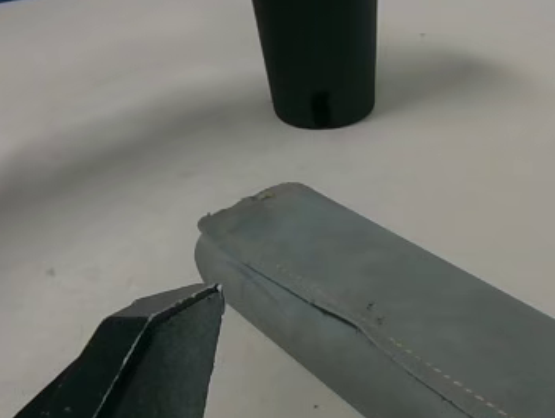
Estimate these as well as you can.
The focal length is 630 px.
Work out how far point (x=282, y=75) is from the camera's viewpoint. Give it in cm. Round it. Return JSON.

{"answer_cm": 34}

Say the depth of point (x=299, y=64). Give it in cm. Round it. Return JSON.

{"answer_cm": 32}

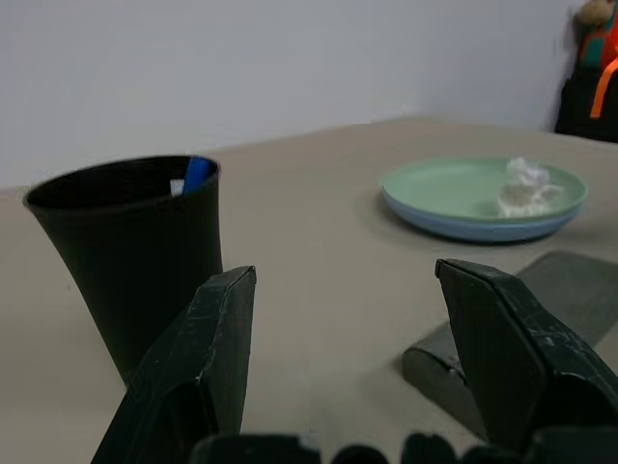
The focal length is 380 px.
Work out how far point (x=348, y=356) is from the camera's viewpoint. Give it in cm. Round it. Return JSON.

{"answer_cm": 21}

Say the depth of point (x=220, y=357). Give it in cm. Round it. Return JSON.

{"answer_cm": 7}

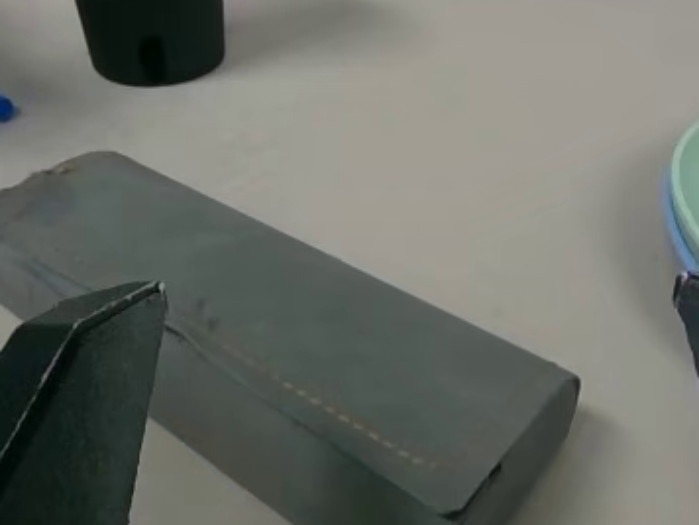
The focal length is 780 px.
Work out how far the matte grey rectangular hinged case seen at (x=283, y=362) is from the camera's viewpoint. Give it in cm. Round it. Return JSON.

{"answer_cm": 15}

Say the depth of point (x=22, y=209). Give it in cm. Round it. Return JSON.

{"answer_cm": 20}

